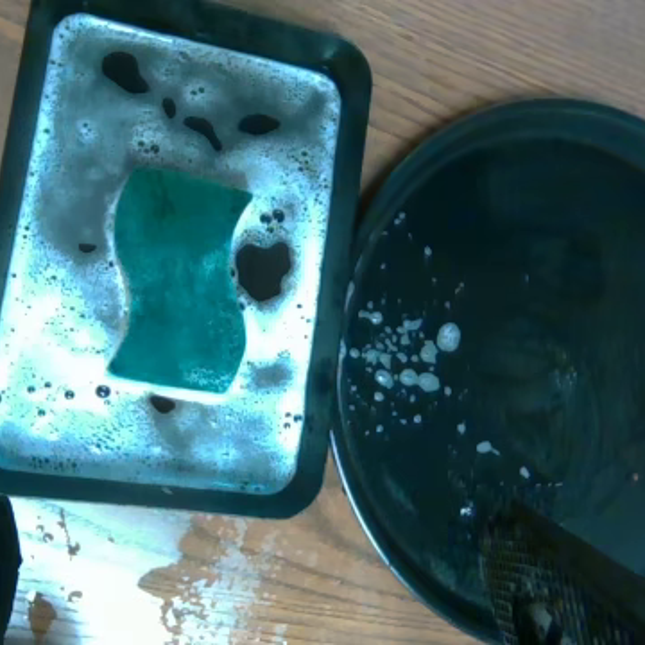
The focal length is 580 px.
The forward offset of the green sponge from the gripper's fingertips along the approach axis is 220 mm.
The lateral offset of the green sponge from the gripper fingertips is 37 mm left.
